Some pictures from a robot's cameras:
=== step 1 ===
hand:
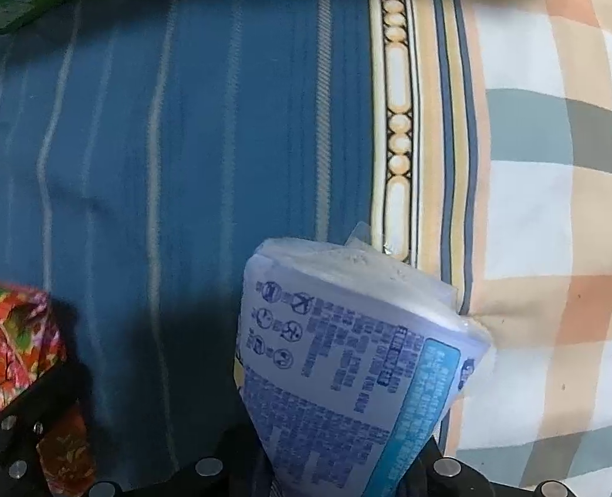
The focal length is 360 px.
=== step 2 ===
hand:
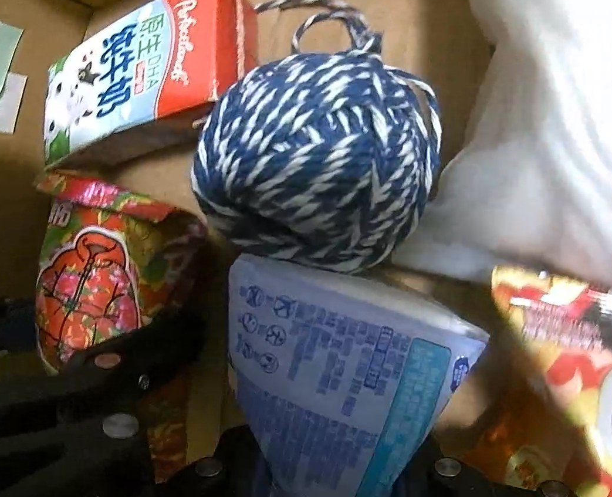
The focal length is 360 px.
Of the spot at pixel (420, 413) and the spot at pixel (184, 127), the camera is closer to the spot at pixel (420, 413).
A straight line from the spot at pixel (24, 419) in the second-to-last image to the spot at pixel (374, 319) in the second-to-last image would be 121 millimeters long.
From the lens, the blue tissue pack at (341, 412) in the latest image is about 67 millimeters away.
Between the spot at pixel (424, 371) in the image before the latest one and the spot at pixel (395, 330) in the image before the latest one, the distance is 10 millimeters.
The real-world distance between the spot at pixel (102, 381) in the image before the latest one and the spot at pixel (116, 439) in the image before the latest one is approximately 27 millimeters.
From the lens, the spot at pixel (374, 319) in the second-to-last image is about 67 millimeters away.
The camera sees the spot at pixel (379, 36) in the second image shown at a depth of 88 millimeters.
